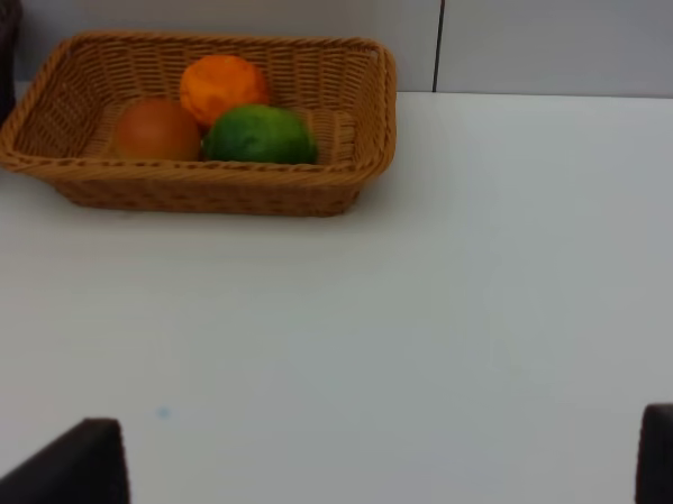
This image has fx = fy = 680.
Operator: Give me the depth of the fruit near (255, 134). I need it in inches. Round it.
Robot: 20in
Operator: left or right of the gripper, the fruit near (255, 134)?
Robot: Left
